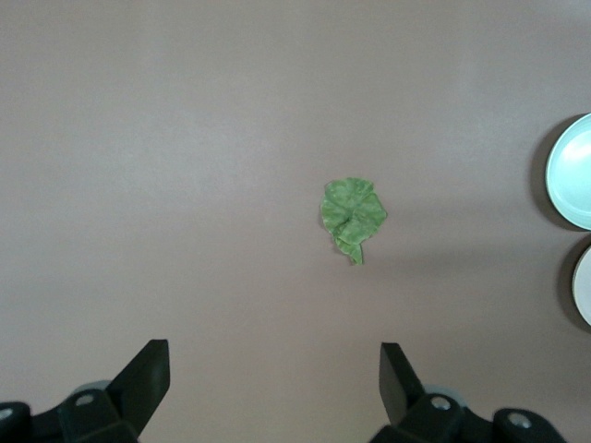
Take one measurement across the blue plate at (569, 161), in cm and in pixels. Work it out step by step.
True span ≈ 15.0 cm
Edge pixels: (568, 127), (568, 220)
Span in the image = 220 − 127 = 93 px
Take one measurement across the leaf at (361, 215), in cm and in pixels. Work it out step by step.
True span ≈ 9.9 cm
Edge pixels: (329, 230), (382, 206)
Span in the image = √((382 − 329)² + (230 − 206)²) = 58 px
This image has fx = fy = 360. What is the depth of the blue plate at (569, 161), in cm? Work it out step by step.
Distance = focal length × true span ÷ span in the image = 360 × 15.0 ÷ 93 = 58.1 cm
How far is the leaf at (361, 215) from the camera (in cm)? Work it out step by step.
Distance = focal length × true span ÷ span in the image = 360 × 9.9 ÷ 58 = 61.4 cm
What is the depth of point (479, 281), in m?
0.628
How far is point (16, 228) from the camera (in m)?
0.641
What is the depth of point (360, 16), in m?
0.579
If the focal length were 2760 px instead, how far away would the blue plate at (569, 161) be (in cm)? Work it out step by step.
Distance = focal length × true span ÷ span in the image = 2760 × 15.0 ÷ 93 = 445.2 cm
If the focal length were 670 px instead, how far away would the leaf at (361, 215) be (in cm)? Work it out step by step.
Distance = focal length × true span ÷ span in the image = 670 × 9.9 ÷ 58 = 114.4 cm
